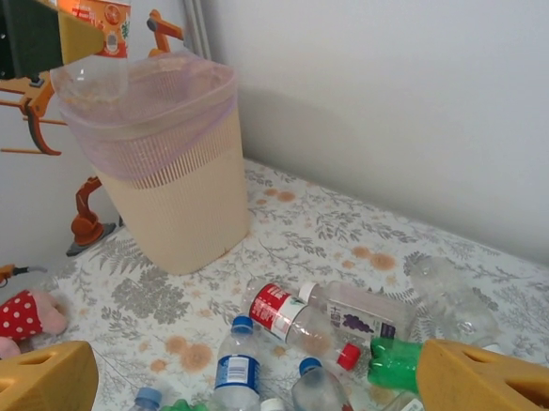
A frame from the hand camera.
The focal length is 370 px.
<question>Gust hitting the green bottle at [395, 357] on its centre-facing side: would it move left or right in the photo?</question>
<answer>right</answer>
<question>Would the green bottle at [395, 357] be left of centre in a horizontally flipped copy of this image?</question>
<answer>yes</answer>
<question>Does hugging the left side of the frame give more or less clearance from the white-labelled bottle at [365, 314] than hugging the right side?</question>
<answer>more</answer>
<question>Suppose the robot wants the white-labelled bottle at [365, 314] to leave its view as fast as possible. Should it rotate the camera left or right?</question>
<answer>left</answer>
